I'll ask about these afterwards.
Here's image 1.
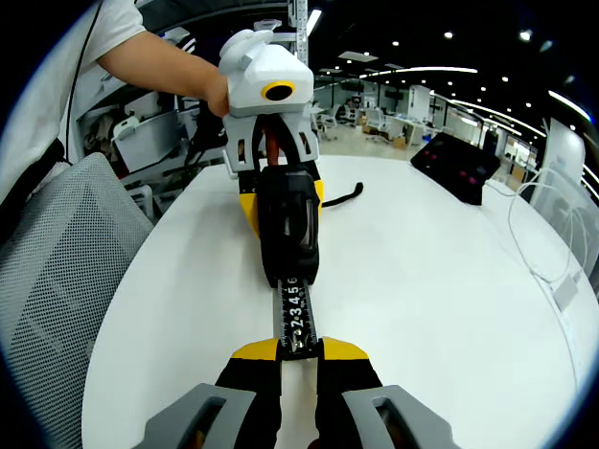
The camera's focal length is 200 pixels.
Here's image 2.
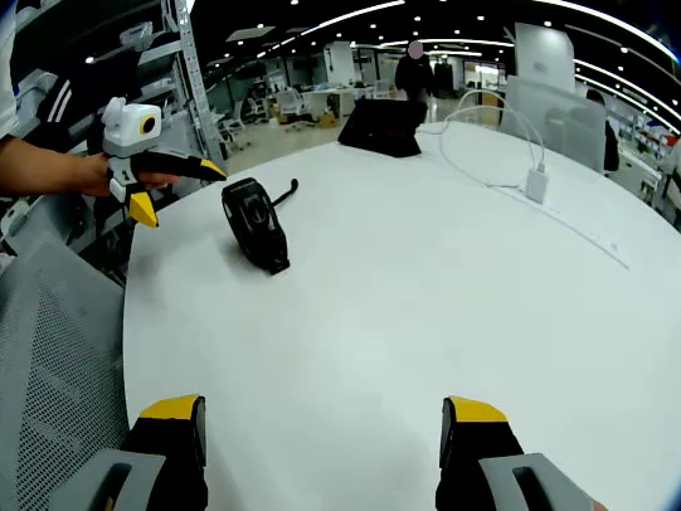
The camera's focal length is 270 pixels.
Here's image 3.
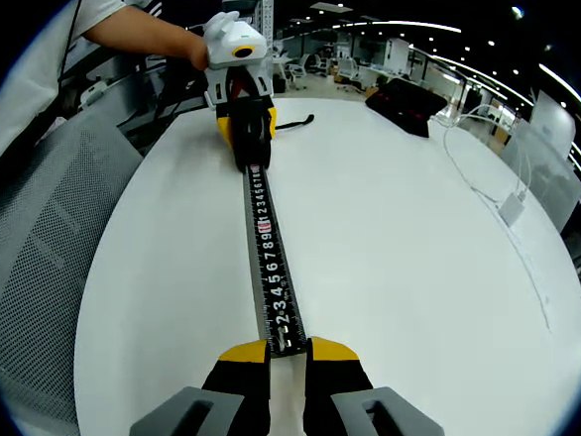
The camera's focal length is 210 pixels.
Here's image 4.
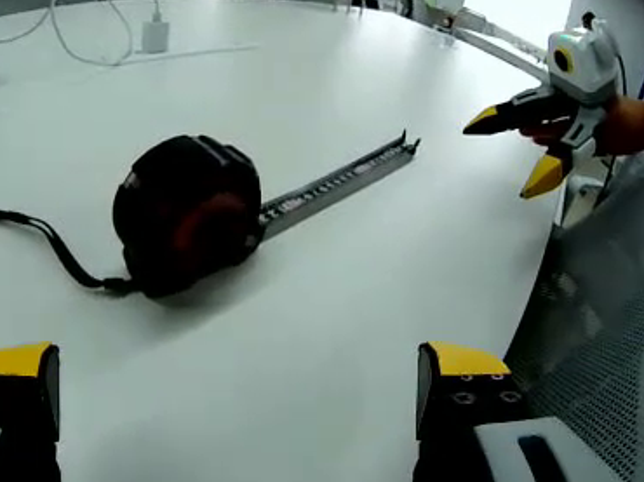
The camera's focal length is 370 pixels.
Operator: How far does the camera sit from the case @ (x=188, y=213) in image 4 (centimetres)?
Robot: 16.7 centimeters
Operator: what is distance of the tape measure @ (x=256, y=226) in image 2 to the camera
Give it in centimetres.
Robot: 26.1 centimeters
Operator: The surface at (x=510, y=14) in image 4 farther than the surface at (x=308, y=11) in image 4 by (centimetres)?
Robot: 286.7 centimeters
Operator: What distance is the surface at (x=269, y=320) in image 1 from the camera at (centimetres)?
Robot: 14.4 centimeters
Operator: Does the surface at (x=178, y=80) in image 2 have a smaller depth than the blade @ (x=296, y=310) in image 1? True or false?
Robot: false
